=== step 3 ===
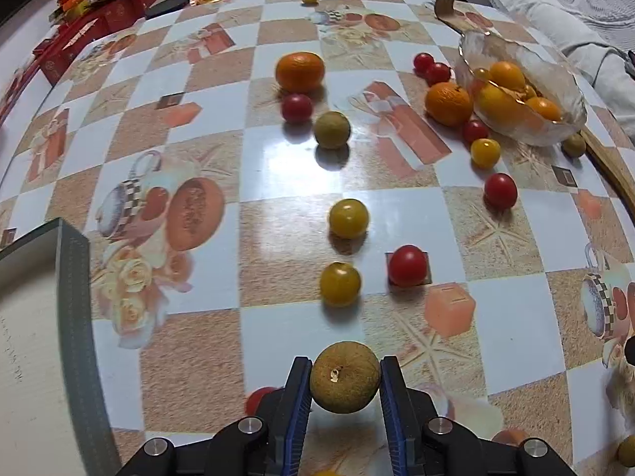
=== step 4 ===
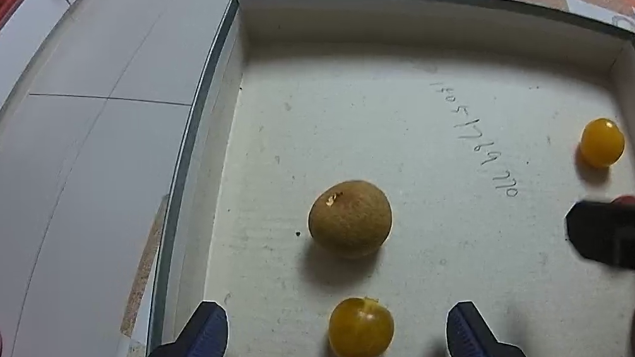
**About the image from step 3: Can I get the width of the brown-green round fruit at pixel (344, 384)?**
Around 2.5 cm across.

